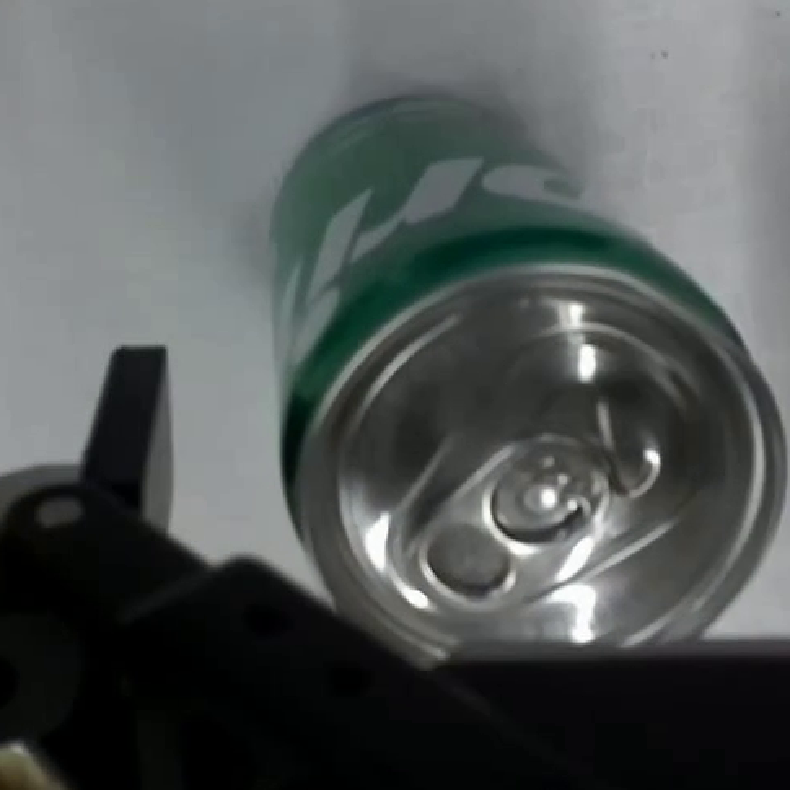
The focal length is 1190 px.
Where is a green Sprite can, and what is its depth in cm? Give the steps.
Position in the image: (535, 435)
Opposite edges: (282, 387), (747, 354)
Apparent span = √((747 - 282)² + (387 - 354)²) = 466 px
Real span ≈ 5.4 cm
Depth = focal length · real span / apparent span = 1190 · 5.4 / 466 = 13.8 cm
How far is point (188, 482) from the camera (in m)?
0.246
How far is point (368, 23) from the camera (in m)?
0.223
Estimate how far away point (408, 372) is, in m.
0.138
